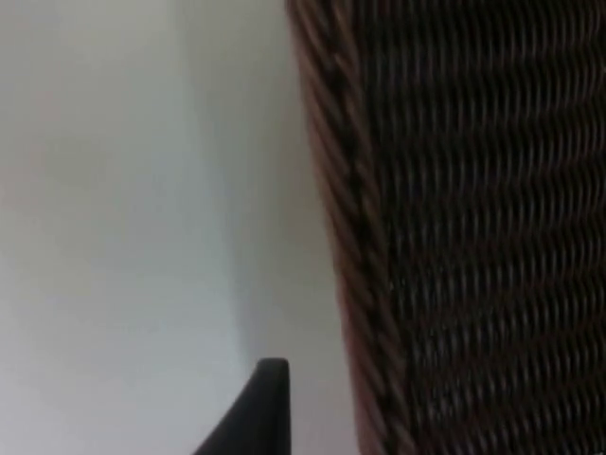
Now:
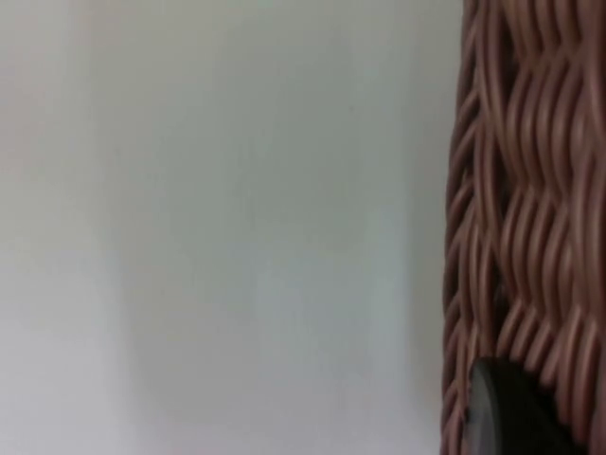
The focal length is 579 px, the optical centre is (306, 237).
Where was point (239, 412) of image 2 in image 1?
out of view
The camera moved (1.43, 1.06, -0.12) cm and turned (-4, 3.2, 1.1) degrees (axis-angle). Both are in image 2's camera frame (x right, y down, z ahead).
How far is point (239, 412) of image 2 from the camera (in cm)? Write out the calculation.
Match in image 1: out of view, so can't triangulate
Depth by eye ~ 24.0 cm
